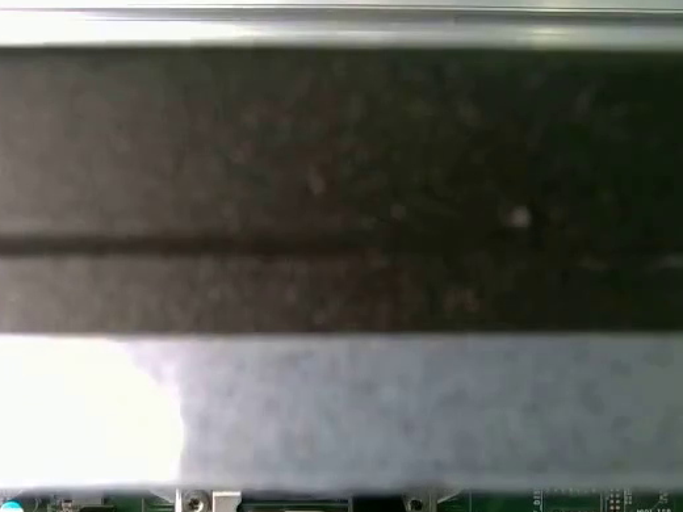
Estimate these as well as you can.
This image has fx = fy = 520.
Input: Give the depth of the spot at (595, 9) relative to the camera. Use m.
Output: I'd estimate 0.203 metres.
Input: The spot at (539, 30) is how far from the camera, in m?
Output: Close to 0.208 metres.
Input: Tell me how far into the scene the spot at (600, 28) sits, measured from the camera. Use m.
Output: About 0.207 metres from the camera.
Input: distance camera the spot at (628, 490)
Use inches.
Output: 6.6 inches.
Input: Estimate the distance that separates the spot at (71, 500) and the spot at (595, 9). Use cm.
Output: I get 25.6 centimetres.
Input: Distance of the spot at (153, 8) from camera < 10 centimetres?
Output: No.
